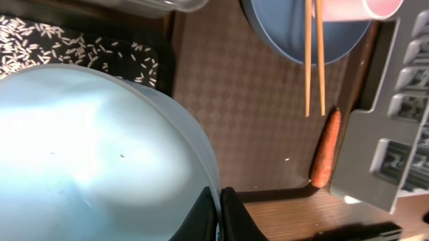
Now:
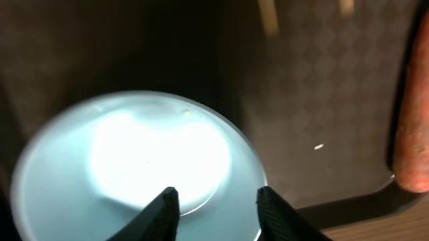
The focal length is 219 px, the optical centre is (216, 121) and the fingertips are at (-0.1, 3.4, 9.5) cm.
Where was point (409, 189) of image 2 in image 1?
[315, 185]
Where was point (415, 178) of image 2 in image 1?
[319, 180]
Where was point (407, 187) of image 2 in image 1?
[315, 184]
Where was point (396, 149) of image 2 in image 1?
[313, 167]
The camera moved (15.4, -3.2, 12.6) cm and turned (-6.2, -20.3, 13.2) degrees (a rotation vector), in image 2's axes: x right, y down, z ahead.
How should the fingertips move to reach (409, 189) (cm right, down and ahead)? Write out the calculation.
Same point in image 1: (315, 185)
Lens distortion: small
With the camera's turn undone = (315, 185) rotated by (6.2, 20.3, -13.2) degrees = (441, 134)
Disparity in y = 134 − 189 = -55 px
Pixels from centre = 134 − 121 = 13 px
Depth = (focal length × move down − pixels from centre × move ahead) ÷ disparity = (219 × (-3.2) − 13 × 12.6) ÷ (-55) = (-700.8 − 163.8) ÷ (-55) = -864.6 ÷ (-55) = 15.7 cm
Right of the camera ≈ 14.1 cm
Down from the camera ≈ 5.0 cm
From the fingertips = (right, down, depth) − fingertips = (14.1, 5.0, 15.7) − (-0.1, 3.4, 9.5) = (14.2, 1.6, 6.2) cm
Would closing now pinch that exact spot? no
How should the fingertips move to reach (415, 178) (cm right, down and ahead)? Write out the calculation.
Same point in image 1: (319, 180)
Lens distortion: small
With the camera's turn undone = (319, 180) rotated by (6.2, 20.3, -13.2) degrees = (447, 127)
Disparity in y = 127 − 178 = -51 px
Pixels from centre = 127 − 121 = 6 px
Depth = (focal length × move down − pixels from centre × move ahead) ÷ disparity = (219 × (-3.2) − 6 × 12.6) ÷ (-51) = (-700.8 − 75.6) ÷ (-51) = -776.4 ÷ (-51) = 15.2 cm
Right of the camera ≈ 14.0 cm
Down from the camera ≈ 4.0 cm
From the fingertips = (right, down, depth) − fingertips = (14.0, 4.0, 15.2) − (-0.1, 3.4, 9.5) = (14.1, 0.6, 5.7) cm
Would closing now pinch that exact spot? no
